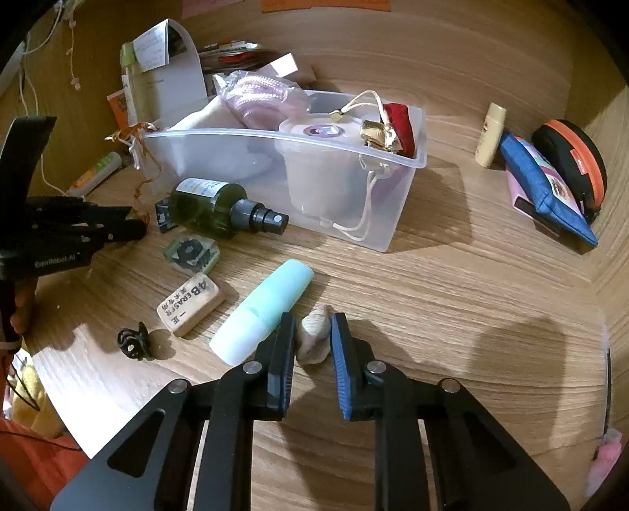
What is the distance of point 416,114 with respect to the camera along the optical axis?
19.9 cm

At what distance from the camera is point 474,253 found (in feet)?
0.54

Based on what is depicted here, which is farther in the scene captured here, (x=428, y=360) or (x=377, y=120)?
(x=377, y=120)

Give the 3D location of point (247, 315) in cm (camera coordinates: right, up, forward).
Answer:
(-3.2, -2.8, 11.9)

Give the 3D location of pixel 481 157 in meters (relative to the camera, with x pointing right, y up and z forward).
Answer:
(0.254, 0.156, 0.272)

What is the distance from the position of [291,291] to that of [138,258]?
0.14 meters

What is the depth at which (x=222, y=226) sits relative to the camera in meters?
0.16

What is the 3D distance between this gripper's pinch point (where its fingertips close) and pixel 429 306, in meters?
0.07

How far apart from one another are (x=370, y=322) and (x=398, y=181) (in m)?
0.08

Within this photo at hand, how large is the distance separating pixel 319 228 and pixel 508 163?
28.9 centimetres

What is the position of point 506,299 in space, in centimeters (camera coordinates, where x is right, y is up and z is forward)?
(14.5, -2.8, 13.6)

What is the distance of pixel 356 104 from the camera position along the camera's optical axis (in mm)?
150

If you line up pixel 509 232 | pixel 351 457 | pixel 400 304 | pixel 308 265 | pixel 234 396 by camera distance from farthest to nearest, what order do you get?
pixel 509 232 → pixel 308 265 → pixel 400 304 → pixel 351 457 → pixel 234 396

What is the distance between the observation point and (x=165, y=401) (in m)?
0.06

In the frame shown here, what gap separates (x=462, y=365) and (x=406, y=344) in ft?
0.12

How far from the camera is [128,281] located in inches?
5.92

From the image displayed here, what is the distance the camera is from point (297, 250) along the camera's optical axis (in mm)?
169

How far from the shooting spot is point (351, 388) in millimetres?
70

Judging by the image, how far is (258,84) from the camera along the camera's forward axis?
0.493 ft

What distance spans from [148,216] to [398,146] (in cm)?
22.7

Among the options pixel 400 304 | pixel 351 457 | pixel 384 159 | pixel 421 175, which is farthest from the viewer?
pixel 421 175

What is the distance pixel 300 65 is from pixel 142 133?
0.24 m

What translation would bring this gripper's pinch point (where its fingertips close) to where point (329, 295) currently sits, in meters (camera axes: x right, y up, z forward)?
(0.010, 0.017, 0.015)

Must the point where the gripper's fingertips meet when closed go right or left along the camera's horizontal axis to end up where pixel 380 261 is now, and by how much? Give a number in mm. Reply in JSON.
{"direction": "right", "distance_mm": 47}

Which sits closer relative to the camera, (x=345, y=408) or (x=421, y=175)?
(x=345, y=408)

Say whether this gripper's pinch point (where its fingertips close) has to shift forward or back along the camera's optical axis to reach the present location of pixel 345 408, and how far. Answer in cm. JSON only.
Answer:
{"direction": "back", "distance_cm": 6.1}

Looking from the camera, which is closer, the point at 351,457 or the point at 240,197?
the point at 351,457
